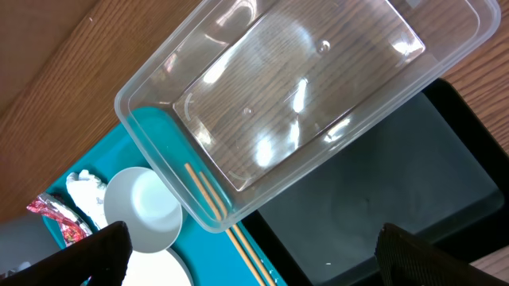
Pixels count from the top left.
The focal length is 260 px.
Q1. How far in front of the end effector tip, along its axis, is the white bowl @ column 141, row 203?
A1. 23.4 centimetres

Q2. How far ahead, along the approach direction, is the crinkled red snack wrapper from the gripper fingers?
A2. 24.2 centimetres

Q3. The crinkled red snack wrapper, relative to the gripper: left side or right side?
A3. Left

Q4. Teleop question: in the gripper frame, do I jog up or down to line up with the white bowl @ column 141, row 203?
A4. Down

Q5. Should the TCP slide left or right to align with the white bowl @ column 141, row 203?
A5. Left

